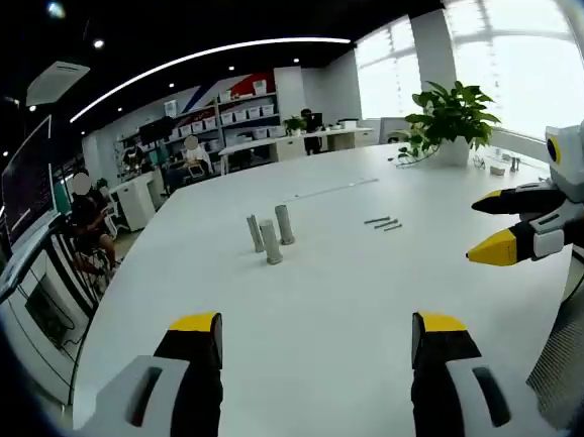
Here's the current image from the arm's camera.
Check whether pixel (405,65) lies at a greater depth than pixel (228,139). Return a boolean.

false

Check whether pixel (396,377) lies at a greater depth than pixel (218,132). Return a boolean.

false

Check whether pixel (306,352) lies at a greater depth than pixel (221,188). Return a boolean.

false

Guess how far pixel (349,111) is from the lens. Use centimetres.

roughly 436 centimeters

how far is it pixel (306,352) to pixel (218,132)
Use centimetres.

roughly 544 centimeters

